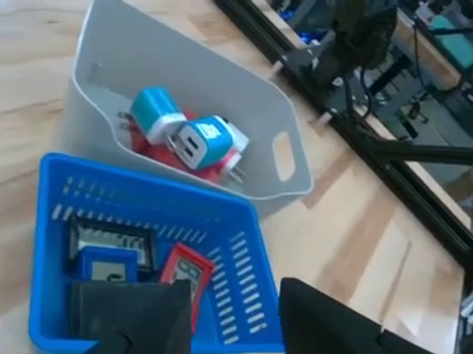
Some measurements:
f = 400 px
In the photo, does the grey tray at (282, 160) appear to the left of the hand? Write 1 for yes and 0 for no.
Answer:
0
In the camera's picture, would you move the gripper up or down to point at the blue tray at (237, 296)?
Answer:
down
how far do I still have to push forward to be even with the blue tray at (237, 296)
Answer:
15.4 centimetres
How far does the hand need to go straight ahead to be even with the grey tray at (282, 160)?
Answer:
27.7 centimetres
